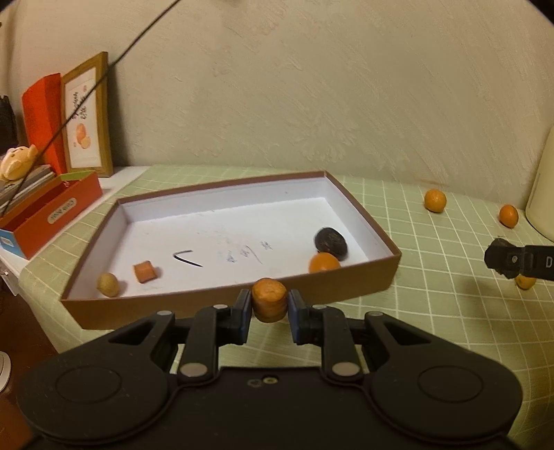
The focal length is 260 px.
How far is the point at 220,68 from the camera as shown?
1.454 ft

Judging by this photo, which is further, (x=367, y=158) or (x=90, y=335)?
(x=367, y=158)

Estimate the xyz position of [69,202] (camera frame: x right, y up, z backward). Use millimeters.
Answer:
(-395, 63, -389)

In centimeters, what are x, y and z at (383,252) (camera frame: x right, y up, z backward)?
(11.5, -1.9, -24.7)

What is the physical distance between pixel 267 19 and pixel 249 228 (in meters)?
0.401

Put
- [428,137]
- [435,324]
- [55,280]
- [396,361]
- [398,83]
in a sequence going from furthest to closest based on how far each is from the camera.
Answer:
1. [428,137]
2. [398,83]
3. [55,280]
4. [435,324]
5. [396,361]

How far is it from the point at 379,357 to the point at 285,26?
51.8cm

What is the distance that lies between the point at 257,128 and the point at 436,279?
1.408ft

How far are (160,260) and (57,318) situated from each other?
156 millimetres

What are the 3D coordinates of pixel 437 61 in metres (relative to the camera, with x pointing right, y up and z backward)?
(0.301, 0.315, -0.313)

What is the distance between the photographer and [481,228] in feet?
1.048

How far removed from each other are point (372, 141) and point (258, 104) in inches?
9.27

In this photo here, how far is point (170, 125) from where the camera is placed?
0.547 metres

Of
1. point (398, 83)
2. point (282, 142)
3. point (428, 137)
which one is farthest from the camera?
point (282, 142)

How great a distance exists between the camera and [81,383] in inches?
1.72

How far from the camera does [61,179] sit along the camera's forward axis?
0.487 m

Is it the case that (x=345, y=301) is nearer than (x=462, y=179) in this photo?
Yes

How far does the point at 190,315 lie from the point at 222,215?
7.49 inches

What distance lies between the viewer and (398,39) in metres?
0.318

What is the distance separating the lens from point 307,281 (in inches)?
8.17

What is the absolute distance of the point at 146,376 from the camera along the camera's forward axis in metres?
0.053

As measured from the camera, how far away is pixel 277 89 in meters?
0.443

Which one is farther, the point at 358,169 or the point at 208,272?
the point at 358,169
